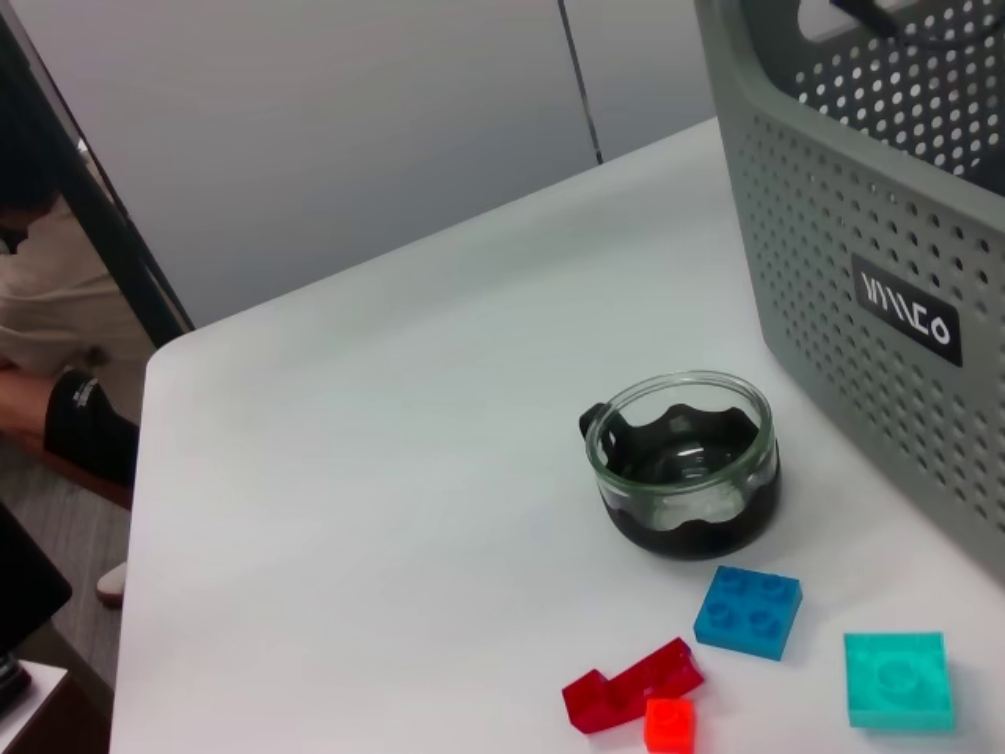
Operator: If someone who confuses left with right were asked to point at the object on the right here, which would they point at, the teal block at (899, 671) or the blue block at (748, 611)?
Robot: The blue block.
Operator: If a box is put right beside the teal block at (899, 671) on its left-hand side in the picture, is it horizontally closer to the small red block at (668, 715) than the teal block at (899, 671) is?
Robot: Yes.
Operator: To push the blue block at (748, 611) off the farther of the photo's left and right edges, which side of it do I poke, right or left?
Robot: Right.
